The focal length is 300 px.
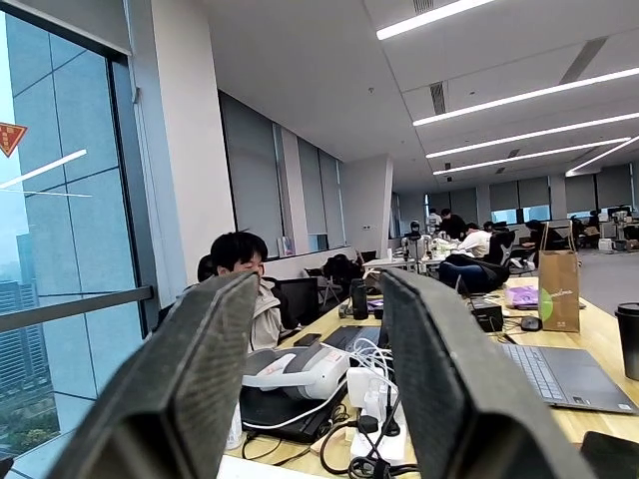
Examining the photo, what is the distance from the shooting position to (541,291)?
1.12m

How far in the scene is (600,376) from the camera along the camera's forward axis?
714mm

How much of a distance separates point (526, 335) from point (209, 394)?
1.27m

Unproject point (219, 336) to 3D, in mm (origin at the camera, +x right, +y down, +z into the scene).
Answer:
(-24, 19, 71)

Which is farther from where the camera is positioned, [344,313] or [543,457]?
[344,313]

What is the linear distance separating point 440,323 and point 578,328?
1336mm

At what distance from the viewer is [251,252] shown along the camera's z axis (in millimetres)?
1225

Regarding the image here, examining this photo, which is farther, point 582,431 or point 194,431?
point 582,431

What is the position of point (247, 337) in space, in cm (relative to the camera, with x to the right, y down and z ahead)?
(-2.2, 2.4, 9.1)

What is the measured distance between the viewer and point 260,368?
80.0 centimetres

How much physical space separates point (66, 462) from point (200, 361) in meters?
0.02

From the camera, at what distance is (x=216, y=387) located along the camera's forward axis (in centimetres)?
7.1

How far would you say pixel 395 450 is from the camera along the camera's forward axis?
20.54 inches

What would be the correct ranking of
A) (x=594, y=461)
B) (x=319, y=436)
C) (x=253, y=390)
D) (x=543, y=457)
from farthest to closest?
1. (x=253, y=390)
2. (x=319, y=436)
3. (x=594, y=461)
4. (x=543, y=457)

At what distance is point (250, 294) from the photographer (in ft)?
0.30

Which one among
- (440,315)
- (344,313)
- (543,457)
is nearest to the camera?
(543,457)

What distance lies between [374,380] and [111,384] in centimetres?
64.2

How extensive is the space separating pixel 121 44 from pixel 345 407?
224.4cm

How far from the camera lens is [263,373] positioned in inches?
29.79

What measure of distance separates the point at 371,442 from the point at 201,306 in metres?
0.56

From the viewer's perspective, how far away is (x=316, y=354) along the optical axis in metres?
0.73

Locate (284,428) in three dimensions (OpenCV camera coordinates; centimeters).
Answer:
(-7.3, 35.1, 62.4)
